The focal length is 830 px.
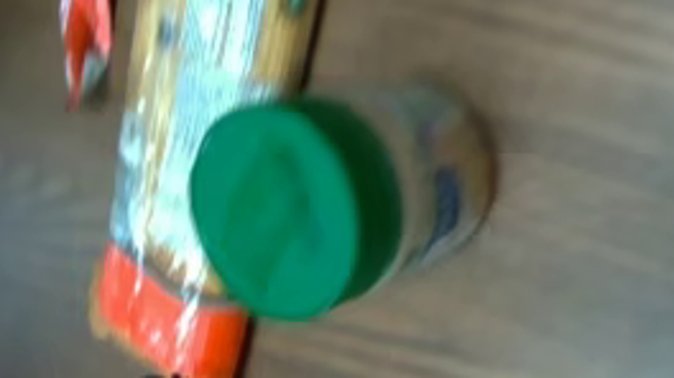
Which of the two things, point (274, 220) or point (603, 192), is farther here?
point (603, 192)

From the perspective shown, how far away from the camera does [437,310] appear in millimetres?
316

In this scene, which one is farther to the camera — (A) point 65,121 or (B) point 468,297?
(A) point 65,121

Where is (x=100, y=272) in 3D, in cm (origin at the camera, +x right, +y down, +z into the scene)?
(-11.5, 4.0, 41.8)

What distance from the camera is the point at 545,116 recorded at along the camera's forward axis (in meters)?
0.273

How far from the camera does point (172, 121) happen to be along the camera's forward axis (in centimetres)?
33.7

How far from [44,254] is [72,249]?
2.8 centimetres

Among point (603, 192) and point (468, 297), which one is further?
point (468, 297)

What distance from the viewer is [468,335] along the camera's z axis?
1.019 ft

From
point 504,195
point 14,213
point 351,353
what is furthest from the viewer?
point 14,213

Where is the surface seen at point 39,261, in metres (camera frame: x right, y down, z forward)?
(-0.166, 0.040, 0.480)

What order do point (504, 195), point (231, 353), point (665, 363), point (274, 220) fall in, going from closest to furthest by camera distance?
point (274, 220)
point (665, 363)
point (504, 195)
point (231, 353)

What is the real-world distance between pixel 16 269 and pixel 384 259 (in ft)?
1.063

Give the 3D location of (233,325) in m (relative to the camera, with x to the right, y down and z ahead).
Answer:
(-0.044, 0.058, 0.367)

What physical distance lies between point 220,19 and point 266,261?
108mm

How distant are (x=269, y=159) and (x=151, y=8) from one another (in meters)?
0.127

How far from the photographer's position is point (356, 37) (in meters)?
0.315

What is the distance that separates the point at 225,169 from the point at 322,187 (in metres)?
0.036

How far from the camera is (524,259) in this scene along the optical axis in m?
0.289

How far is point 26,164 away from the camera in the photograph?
469 mm

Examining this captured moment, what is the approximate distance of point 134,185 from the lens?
36.4 cm

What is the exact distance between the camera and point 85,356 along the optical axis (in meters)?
0.468

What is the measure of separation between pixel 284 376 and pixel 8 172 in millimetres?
216
